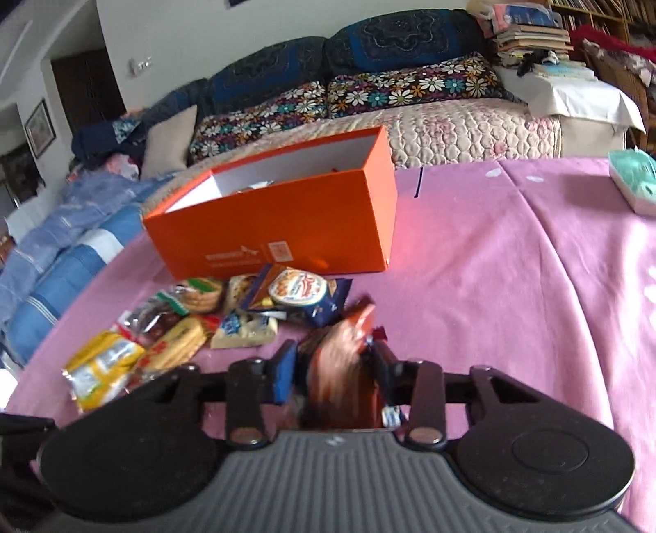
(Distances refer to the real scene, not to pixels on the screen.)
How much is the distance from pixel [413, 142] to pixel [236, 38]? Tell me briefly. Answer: Roughly 1476 mm.
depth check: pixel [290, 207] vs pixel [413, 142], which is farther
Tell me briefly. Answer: pixel [413, 142]
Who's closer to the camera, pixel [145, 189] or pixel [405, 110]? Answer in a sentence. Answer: The nearer one is pixel [405, 110].
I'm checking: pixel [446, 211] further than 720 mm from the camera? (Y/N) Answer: N.
